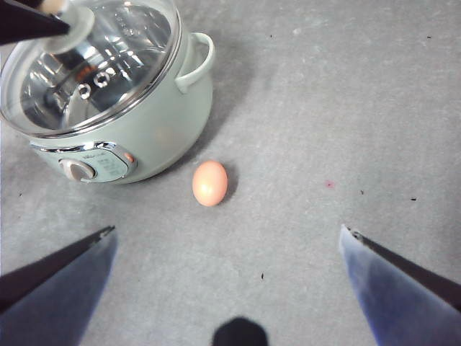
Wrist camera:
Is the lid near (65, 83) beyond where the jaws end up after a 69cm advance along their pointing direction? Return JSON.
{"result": false}
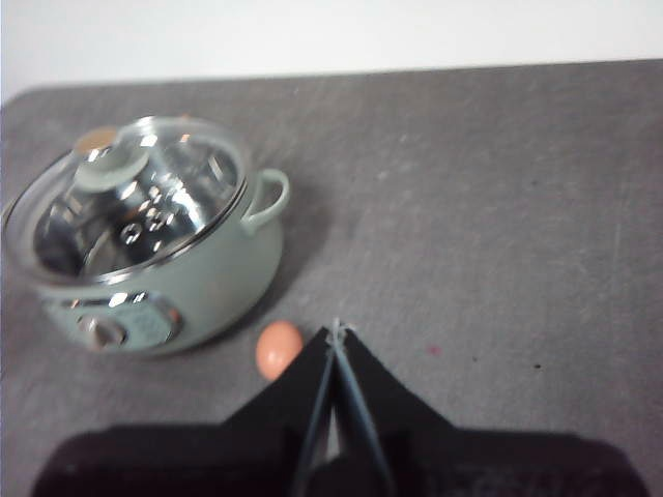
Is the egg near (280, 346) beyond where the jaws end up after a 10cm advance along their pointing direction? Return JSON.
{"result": true}
